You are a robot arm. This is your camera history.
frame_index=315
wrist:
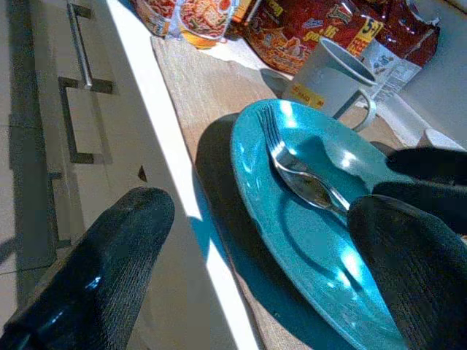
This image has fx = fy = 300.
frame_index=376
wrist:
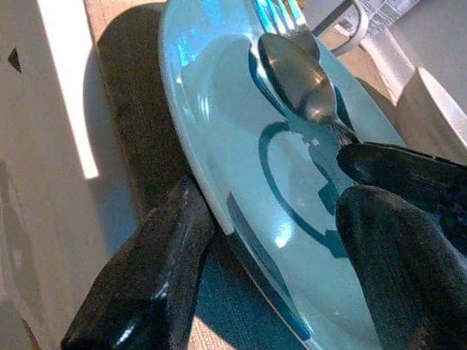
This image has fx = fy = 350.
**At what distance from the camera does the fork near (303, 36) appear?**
0.205 m

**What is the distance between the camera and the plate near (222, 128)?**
0.158 m

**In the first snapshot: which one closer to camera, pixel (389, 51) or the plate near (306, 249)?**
the plate near (306, 249)

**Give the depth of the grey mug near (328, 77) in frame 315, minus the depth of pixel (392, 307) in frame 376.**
0.240 m

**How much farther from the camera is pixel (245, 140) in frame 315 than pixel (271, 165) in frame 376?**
0.041 m

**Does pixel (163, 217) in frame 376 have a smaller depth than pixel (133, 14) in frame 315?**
yes

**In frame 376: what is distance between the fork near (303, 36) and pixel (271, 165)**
0.090 m

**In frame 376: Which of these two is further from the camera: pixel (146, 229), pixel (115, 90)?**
pixel (115, 90)

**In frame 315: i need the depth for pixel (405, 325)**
0.071 m

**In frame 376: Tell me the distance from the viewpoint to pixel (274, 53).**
0.193 m

